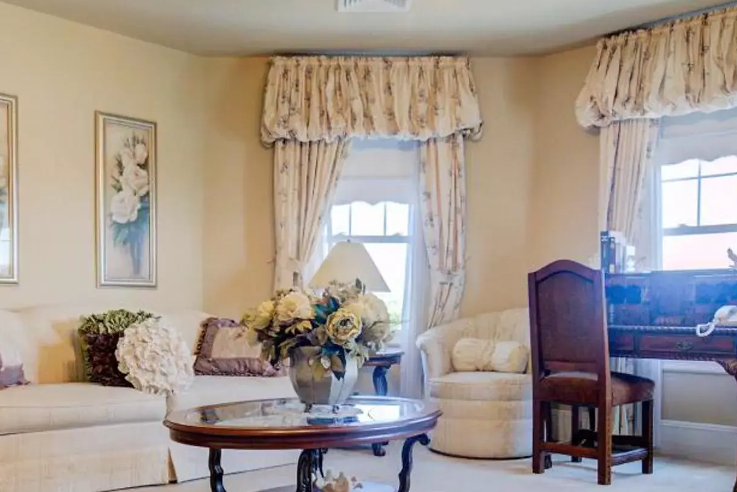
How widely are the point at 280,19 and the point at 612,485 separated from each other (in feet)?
10.8

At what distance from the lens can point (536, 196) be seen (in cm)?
605

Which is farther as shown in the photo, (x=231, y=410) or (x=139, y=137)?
(x=139, y=137)

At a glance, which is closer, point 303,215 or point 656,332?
point 656,332

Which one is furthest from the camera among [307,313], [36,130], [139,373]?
[36,130]

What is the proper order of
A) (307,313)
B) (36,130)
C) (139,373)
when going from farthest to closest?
1. (36,130)
2. (139,373)
3. (307,313)

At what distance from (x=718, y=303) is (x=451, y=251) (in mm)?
1766

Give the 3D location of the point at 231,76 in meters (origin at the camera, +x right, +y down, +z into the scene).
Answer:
(-0.99, -1.18, 6.08)

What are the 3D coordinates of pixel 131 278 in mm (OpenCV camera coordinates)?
(-1571, 226, 5460)

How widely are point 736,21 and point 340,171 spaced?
2543 millimetres

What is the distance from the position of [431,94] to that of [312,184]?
102cm

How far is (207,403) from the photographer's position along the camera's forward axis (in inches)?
172

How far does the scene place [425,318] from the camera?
19.6 feet

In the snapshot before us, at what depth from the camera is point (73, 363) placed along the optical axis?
463 cm

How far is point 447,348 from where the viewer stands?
18.1 ft

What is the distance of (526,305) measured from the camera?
594 centimetres

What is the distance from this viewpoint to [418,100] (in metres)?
5.98

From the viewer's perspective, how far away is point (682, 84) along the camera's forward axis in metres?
5.29

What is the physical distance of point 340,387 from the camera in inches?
127

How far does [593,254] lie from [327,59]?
7.31 ft

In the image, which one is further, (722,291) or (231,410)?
(722,291)

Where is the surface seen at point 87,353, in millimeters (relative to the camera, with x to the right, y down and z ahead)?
(-1537, 593, 4456)

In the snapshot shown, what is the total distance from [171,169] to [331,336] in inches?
119
